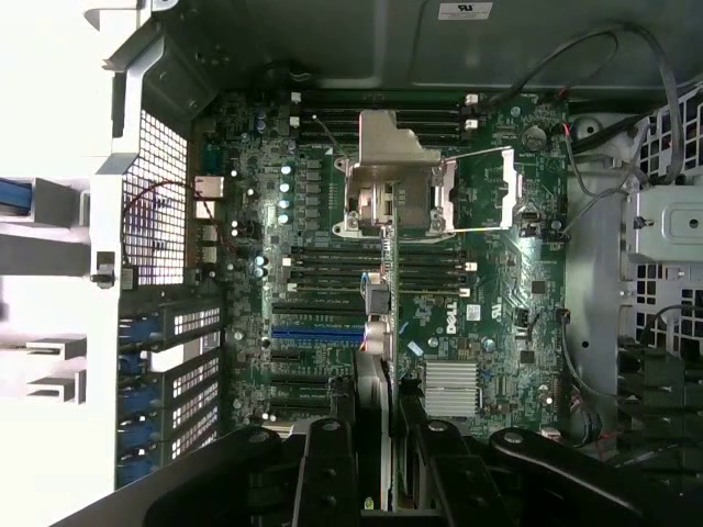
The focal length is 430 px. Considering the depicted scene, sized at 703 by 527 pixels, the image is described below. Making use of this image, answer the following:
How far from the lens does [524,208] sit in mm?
357

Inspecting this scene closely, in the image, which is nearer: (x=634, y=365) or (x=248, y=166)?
(x=634, y=365)

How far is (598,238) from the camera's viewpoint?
37.0 centimetres

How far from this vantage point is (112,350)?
0.734ft

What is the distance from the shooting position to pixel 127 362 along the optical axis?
0.250 m

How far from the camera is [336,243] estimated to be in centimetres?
36.9

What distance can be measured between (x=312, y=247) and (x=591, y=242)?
240mm

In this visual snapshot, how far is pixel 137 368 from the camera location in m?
0.261

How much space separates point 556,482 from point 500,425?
11.64 inches

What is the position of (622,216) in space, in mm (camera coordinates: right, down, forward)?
(234, -45, 369)

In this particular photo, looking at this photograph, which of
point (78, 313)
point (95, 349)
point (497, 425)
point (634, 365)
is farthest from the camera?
point (78, 313)

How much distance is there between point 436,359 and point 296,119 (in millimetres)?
230

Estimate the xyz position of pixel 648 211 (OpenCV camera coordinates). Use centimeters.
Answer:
(19.3, -3.7, 27.7)

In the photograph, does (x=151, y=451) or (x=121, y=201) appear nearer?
(x=121, y=201)

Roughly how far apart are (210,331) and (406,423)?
10.09 inches

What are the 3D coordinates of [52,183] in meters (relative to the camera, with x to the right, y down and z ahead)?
(-0.261, -0.074, 0.374)

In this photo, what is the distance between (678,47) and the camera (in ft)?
0.944

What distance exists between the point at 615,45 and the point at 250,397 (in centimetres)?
38.0

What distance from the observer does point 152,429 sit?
261 mm

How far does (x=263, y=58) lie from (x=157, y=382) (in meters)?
0.243

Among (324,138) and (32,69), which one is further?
(32,69)

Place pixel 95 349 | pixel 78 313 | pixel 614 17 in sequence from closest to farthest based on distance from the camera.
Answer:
pixel 95 349 → pixel 614 17 → pixel 78 313

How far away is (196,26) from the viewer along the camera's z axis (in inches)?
10.39
